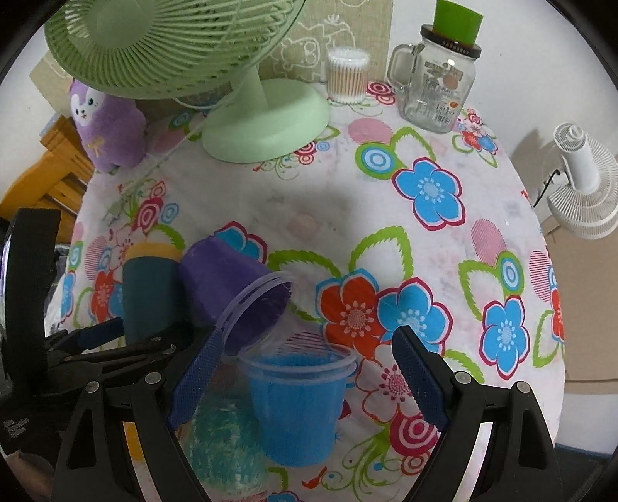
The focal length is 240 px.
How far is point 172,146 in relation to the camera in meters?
0.28

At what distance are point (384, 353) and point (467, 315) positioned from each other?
9.0cm

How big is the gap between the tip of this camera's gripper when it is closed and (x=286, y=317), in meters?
0.07

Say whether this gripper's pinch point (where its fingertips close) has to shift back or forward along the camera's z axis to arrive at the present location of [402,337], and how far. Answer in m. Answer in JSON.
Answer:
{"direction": "back", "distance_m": 0.027}

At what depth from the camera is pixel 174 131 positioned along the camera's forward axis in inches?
11.52

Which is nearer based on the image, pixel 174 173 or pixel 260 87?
pixel 260 87

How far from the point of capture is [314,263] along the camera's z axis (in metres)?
0.21

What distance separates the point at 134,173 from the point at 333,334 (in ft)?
1.17

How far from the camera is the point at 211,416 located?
127mm

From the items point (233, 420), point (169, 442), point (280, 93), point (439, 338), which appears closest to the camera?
point (169, 442)

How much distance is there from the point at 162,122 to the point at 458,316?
512 mm

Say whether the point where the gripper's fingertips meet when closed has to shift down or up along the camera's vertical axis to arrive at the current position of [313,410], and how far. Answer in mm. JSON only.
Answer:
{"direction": "down", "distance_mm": 48}

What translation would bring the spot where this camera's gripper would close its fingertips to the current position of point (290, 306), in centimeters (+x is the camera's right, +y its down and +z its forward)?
(-1.5, -0.1, 7.0)

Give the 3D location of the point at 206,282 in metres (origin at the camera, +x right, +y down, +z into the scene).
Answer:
(-0.067, 0.012, 0.149)

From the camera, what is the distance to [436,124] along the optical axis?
0.770 ft

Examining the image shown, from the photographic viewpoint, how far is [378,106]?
0.27m

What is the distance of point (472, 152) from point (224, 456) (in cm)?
41.7

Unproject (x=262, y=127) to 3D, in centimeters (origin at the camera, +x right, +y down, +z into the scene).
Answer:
(-5.3, -16.1, 24.4)

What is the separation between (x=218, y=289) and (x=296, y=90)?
11.03 inches

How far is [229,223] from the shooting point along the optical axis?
0.752 feet

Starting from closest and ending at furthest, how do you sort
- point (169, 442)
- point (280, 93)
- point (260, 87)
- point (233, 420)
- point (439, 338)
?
point (169, 442), point (233, 420), point (439, 338), point (260, 87), point (280, 93)

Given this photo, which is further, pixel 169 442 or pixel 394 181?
pixel 394 181

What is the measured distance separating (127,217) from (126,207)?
2.0 centimetres

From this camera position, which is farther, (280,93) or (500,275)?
(280,93)

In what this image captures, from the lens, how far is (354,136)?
254 millimetres

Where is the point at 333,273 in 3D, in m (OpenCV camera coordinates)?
(0.023, 0.008, 0.205)

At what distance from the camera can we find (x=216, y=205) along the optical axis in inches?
9.35
